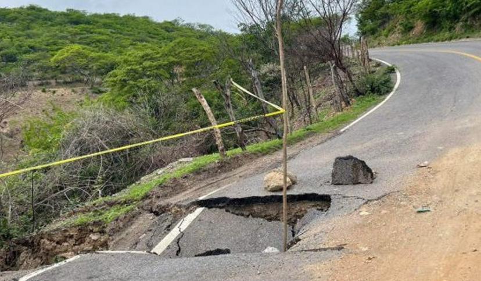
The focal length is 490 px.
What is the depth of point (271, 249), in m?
6.05
